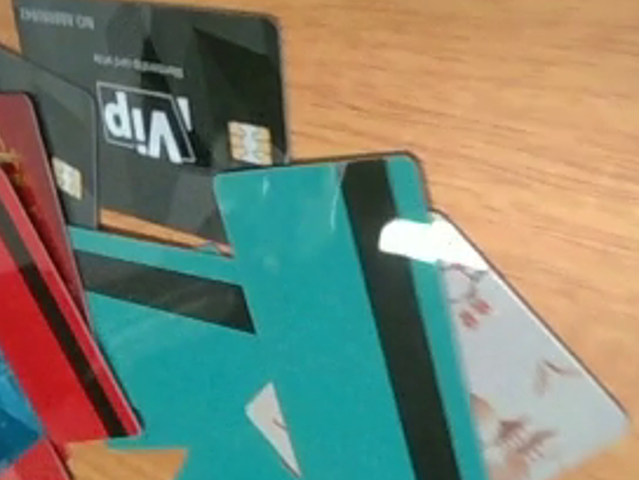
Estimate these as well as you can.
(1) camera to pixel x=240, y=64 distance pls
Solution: 19.0 cm or so.
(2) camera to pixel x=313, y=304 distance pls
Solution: 20.3 cm or so.
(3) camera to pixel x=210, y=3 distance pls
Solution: 18.9 cm or so.
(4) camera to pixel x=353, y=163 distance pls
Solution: 18.1 cm or so.
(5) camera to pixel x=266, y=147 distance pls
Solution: 19.4 cm or so.
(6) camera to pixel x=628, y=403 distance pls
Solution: 16.4 cm or so.
